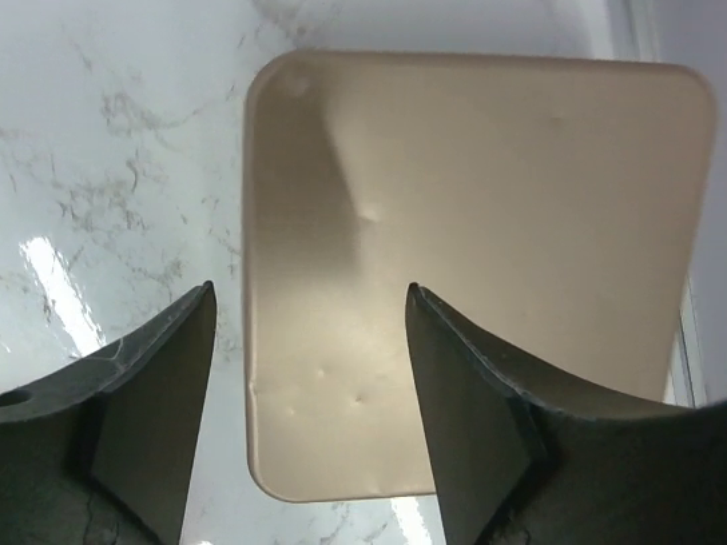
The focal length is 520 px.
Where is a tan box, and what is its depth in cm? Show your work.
Position in the image: (505, 211)
Edges: (243, 274), (684, 283)
Size in pixels = √((684 − 243)² + (283 − 274)²) = 441 px
True size ≈ 18.1 cm
Distance from the camera = focal length × true size / size in pixels = 520 × 18.1 / 441 = 21.3 cm
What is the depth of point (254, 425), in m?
0.203
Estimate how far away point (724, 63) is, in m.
0.264
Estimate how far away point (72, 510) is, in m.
0.066
